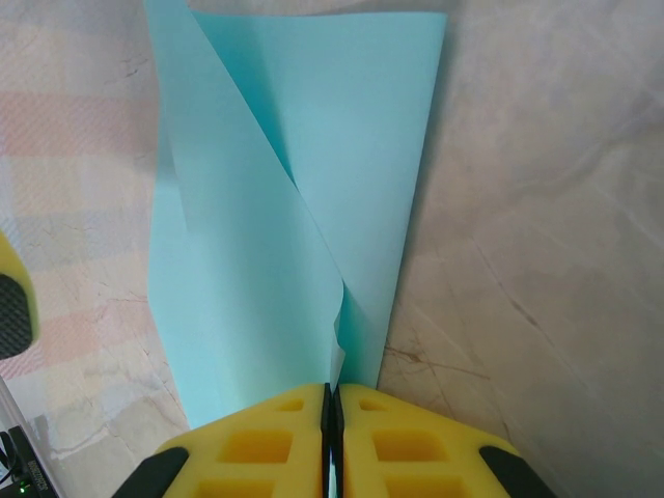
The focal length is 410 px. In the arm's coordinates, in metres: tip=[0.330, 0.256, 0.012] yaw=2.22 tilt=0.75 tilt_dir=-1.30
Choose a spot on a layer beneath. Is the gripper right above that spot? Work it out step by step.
Layer beneath: at (348, 192)
Going straight down, the gripper lands at: (341, 399)
Offset right in the picture ≈ 0.004 m
Offset up in the picture ≈ 0.048 m
Picture right, in the arm's axes = (cos(yaw), sin(yaw)) = (cos(2.22), sin(2.22)) = (-0.605, 0.797)
Picture up, in the arm's axes = (-sin(yaw), cos(yaw)) = (-0.797, -0.605)
Move = offset right × picture right + offset up × picture up = 0.004 × (-0.605, 0.797) + 0.048 × (-0.797, -0.605) = (-0.041, -0.026) m
Target = tip + move = (0.330, 0.256) + (-0.041, -0.026) = (0.289, 0.230) m
Length of the move = √((-0.041)² + (-0.026)²) = 0.049 m
Lined up (within 0.02 m)? 0.049 ≥ 0.02, so no
